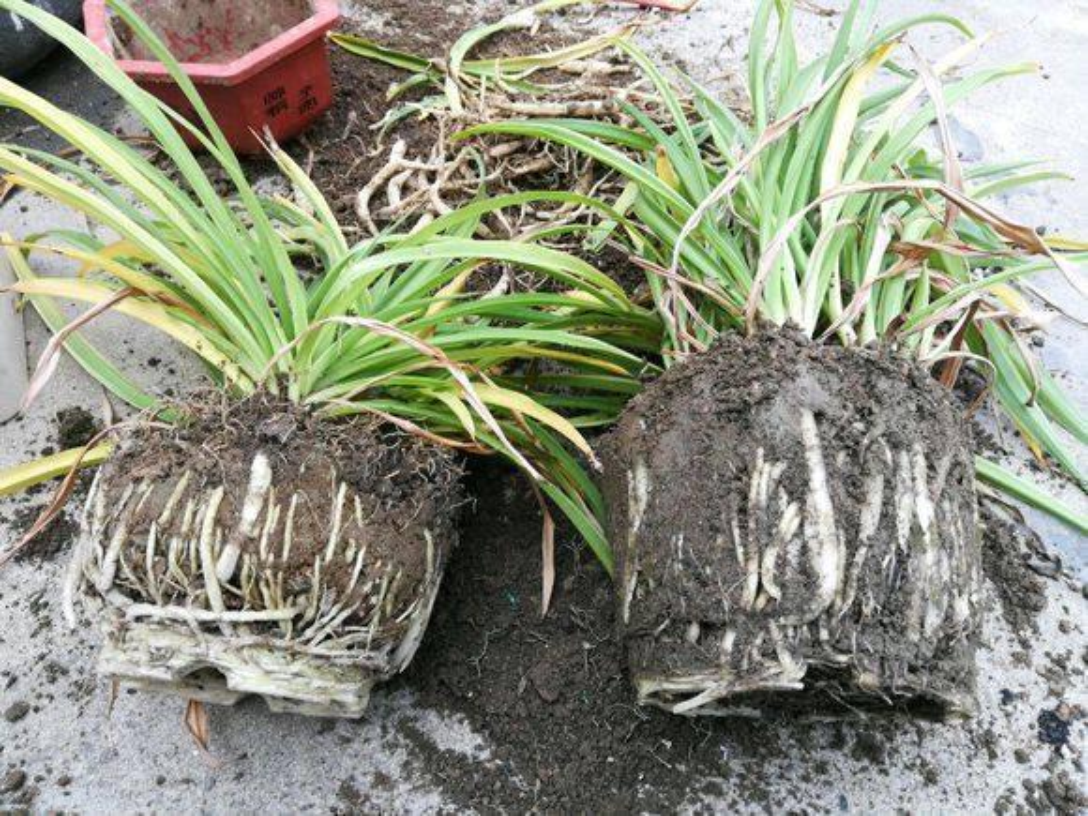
width of the bundle of roots on ground at (265, 554), in mm? 192
width of the yellow leaf at (137, 314), in mm? 11
width of the plant clump at (794, 531), in mm? 209
width of the white root at (818, 520), in mm? 13
Say the depth of the yellow leaf at (137, 314). Give it in mm. 849
